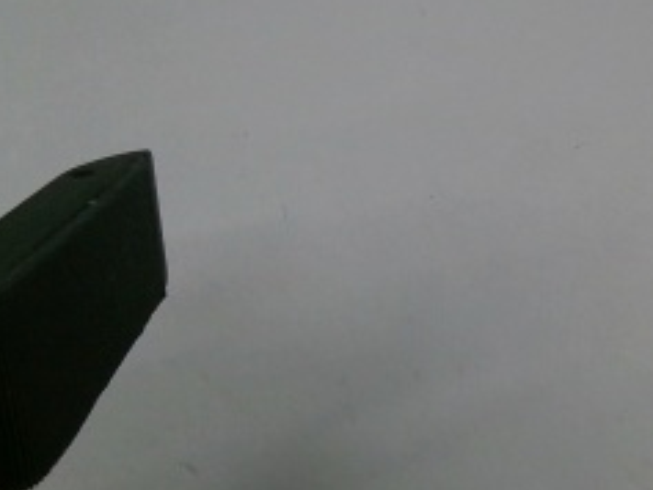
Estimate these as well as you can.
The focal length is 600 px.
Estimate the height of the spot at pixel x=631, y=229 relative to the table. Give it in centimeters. 0.0 centimeters
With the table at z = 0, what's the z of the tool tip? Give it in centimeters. 4.4 centimeters
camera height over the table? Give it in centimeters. 13.2 centimeters
